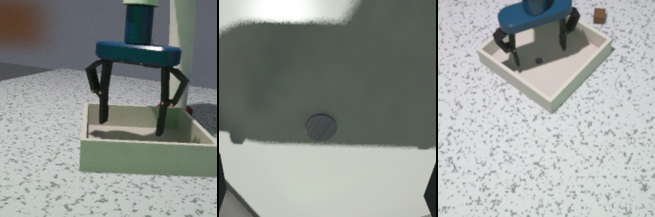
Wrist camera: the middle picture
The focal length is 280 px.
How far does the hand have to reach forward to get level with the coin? around 1.2 inches
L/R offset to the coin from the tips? left: 0.1 inches
